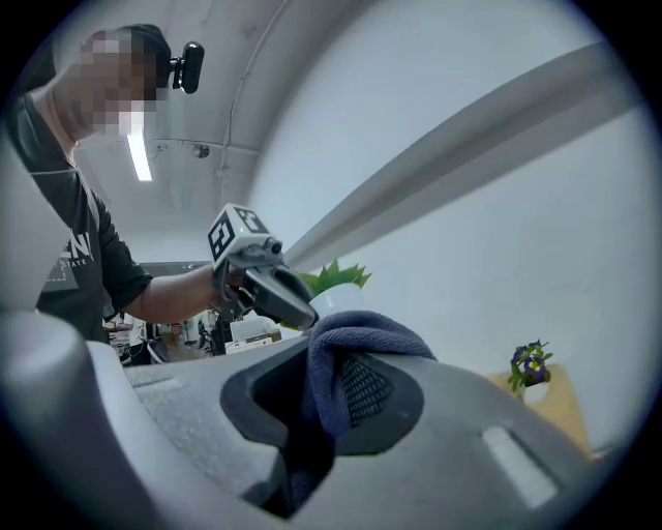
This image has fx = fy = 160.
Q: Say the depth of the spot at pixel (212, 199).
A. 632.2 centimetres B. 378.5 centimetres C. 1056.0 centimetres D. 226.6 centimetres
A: D
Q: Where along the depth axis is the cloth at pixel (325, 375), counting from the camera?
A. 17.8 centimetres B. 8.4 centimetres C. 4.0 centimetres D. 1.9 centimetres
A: B
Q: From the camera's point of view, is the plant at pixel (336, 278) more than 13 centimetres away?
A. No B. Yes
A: B
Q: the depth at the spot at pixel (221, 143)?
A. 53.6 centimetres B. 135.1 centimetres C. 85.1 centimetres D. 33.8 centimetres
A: B
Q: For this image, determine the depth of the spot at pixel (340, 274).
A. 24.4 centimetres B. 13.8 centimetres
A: A
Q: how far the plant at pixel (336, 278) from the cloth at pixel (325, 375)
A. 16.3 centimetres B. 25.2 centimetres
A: A
